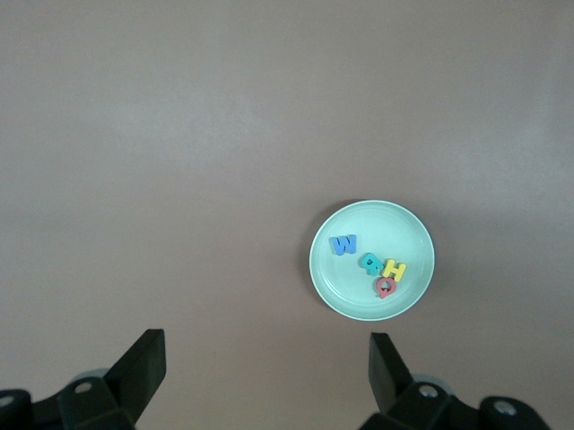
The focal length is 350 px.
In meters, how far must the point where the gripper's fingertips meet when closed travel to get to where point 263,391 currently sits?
0.524

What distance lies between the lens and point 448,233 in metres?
0.573

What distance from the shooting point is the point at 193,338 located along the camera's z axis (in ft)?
2.013

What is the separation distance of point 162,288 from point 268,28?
463 millimetres

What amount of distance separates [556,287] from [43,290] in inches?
34.84

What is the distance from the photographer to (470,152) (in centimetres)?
55.4

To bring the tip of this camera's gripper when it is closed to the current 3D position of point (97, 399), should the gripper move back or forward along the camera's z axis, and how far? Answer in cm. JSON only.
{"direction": "back", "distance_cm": 6.3}

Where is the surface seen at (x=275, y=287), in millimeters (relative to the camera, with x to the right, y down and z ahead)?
(-24, 117, 596)

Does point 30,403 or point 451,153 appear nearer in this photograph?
point 30,403

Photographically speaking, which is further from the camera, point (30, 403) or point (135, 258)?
point (135, 258)

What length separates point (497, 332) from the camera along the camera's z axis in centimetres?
59.5

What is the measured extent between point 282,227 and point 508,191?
0.372 m

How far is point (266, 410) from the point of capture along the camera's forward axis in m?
0.629

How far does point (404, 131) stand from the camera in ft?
1.811

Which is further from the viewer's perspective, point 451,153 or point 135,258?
point 135,258

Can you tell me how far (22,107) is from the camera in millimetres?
563

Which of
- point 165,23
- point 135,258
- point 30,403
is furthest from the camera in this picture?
point 135,258

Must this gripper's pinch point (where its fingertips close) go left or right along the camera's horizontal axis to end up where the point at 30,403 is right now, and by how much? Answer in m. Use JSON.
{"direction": "left", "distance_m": 0.069}

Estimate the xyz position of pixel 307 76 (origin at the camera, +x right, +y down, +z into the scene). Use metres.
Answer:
(0.027, -0.224, 0.545)

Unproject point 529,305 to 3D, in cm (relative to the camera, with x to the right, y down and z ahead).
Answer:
(40.8, 14.7, 58.7)

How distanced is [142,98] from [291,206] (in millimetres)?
296

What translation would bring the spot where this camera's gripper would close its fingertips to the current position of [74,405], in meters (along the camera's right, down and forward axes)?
(-0.051, -0.009, -0.066)

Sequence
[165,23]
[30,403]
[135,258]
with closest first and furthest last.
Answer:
[30,403]
[165,23]
[135,258]

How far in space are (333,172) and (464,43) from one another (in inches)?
11.05

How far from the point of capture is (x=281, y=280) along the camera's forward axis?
1.948 ft

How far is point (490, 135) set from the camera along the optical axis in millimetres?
549

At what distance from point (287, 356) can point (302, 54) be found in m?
0.506
